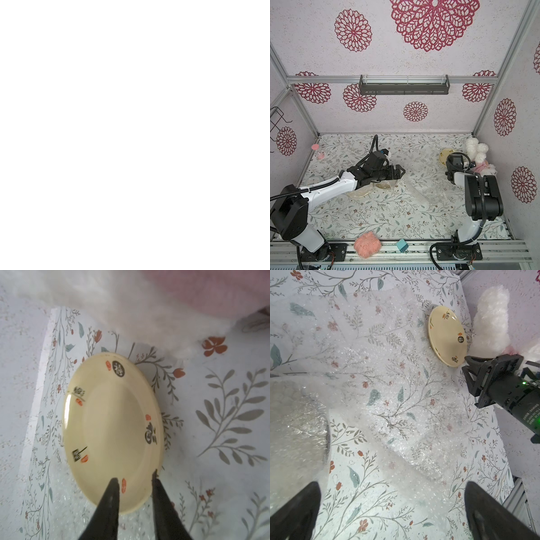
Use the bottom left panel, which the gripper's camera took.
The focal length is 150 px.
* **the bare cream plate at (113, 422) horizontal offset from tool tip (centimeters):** left 2.6
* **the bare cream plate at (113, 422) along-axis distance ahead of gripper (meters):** 0.076
